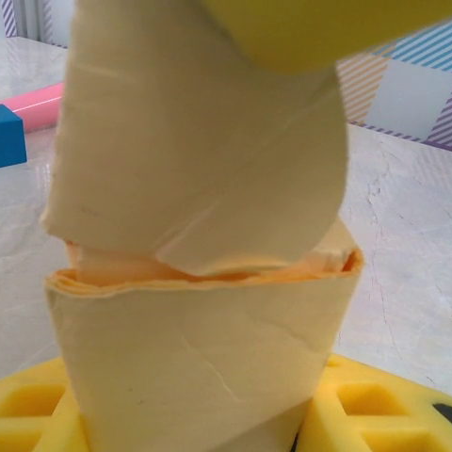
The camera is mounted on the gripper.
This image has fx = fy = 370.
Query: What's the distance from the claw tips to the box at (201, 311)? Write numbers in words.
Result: Five centimetres
